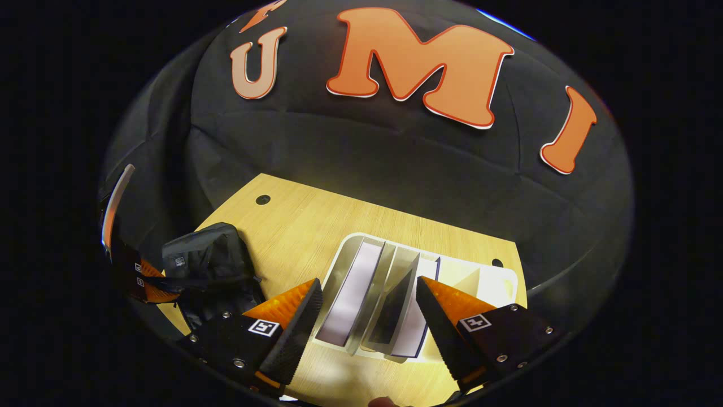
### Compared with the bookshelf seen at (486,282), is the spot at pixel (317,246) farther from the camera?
Yes

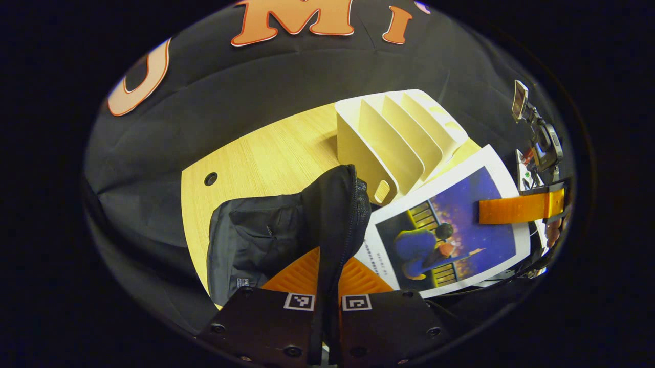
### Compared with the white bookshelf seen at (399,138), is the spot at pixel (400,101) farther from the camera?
Yes

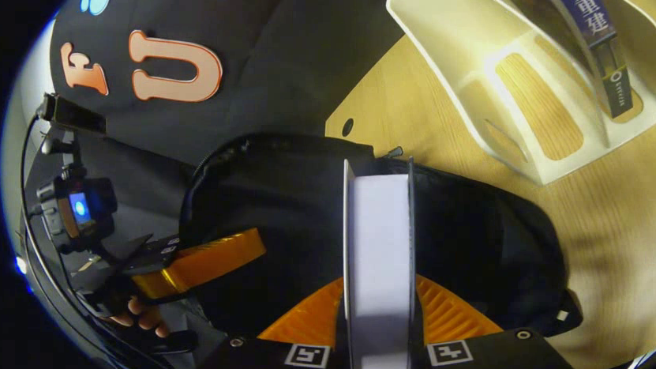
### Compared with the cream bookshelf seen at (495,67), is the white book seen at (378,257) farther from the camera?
No

